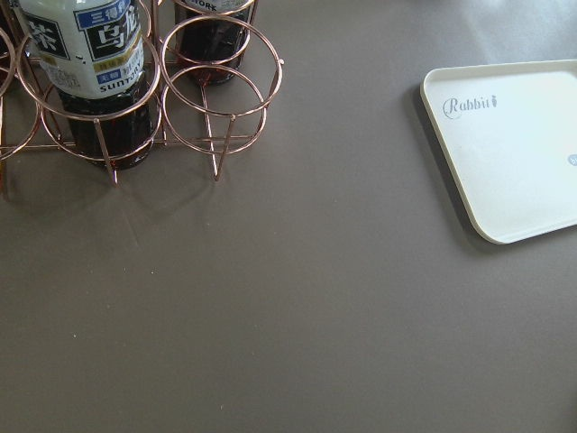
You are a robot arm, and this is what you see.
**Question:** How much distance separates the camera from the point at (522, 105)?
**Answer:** The camera is 54.2 cm from the point at (522, 105).

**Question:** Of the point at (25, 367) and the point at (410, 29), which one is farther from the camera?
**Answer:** I'd go with the point at (410, 29).

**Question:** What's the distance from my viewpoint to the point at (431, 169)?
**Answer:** Roughly 47.1 cm from the viewpoint.

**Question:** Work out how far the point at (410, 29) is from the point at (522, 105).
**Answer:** Just about 17.5 cm.

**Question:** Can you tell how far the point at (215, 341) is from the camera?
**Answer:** I'd estimate 35.2 cm.

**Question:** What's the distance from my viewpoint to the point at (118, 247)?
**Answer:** About 35.4 cm from the camera.

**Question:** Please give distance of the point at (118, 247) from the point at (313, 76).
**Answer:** Around 27.5 cm, point to point.

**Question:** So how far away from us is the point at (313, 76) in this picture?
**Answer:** That's 46.7 cm.

